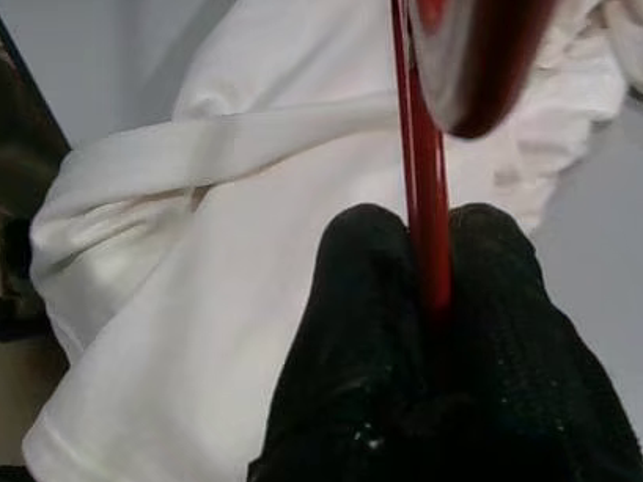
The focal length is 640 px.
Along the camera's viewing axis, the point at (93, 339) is 202 millimetres out.
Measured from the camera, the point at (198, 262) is 210 millimetres away.
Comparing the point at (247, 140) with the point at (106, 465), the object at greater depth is the point at (247, 140).
